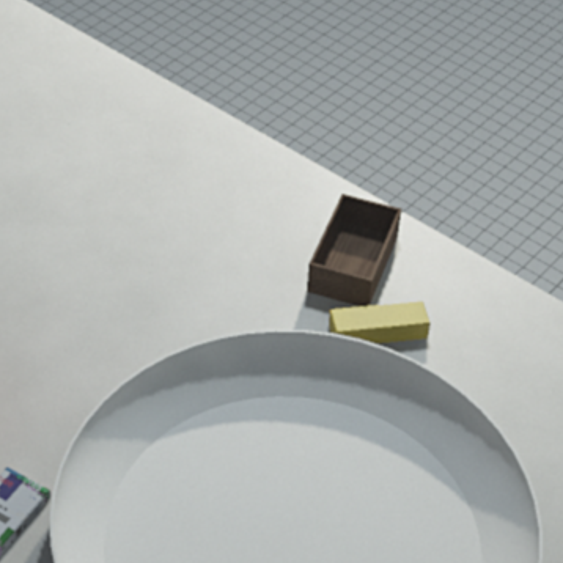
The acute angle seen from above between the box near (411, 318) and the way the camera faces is 77 deg.
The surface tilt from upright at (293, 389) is 63 deg.
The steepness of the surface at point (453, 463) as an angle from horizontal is 28 deg.
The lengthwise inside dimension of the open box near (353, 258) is 7 cm.
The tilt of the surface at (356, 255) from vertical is 90 deg.
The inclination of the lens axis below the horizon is 45 deg.
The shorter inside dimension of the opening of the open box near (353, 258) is 4 cm.
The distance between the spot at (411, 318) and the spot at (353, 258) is 8 cm.
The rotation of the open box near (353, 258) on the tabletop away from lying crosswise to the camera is 71 deg.
